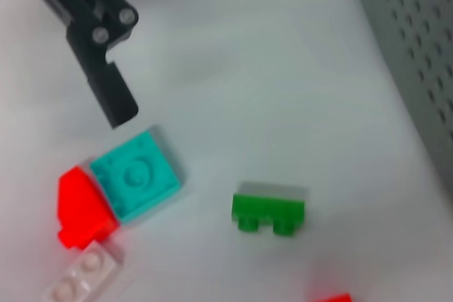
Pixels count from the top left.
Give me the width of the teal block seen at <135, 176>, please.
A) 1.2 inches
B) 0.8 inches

A

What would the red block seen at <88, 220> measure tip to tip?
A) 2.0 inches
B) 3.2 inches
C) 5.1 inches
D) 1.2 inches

D

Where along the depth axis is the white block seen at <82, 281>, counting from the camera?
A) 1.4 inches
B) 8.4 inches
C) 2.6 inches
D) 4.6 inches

B

